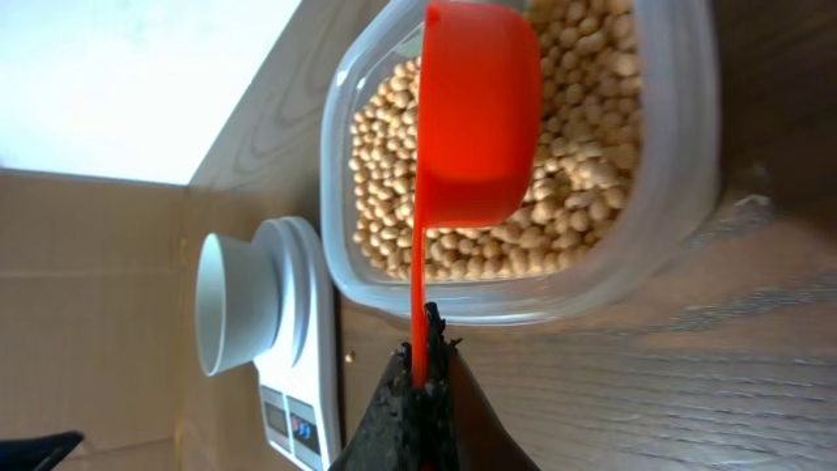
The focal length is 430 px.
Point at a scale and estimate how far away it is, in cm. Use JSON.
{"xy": [275, 314], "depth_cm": 34.7}
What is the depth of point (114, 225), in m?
0.99
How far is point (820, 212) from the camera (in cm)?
11.6
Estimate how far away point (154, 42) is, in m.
0.52
